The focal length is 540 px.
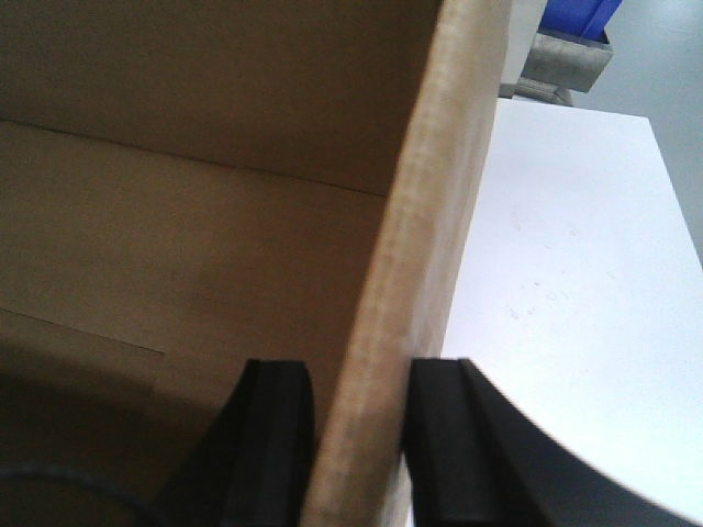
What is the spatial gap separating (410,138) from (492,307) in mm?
398

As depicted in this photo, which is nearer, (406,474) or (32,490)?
(406,474)

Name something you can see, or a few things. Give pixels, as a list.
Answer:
- grey ledge (560, 66)
- blue bin (577, 14)

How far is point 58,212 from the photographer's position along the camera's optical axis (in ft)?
1.213

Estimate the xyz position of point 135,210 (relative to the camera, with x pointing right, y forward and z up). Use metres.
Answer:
(-0.143, 0.365, 0.023)

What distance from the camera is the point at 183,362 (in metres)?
0.319

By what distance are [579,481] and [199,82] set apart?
249 mm

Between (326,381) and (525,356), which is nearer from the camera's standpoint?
(326,381)

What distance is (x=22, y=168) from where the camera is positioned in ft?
1.263

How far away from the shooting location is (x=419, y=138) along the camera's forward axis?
0.330 ft

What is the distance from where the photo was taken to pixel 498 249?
0.512 m

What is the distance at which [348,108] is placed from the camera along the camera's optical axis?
24.7 cm

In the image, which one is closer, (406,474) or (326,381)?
(406,474)

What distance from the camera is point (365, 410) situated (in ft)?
0.274

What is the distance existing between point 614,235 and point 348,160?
1.084 ft

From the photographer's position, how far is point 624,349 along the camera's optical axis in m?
0.449

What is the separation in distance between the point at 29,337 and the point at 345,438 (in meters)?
0.320

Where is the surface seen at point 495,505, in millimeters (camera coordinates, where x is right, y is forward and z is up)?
(20, 74, -35)
